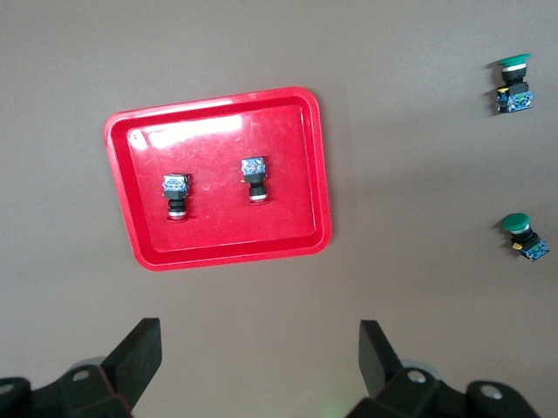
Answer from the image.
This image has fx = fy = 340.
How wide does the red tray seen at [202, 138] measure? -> approx. 33 centimetres
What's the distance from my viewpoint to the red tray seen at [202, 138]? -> approx. 54 centimetres
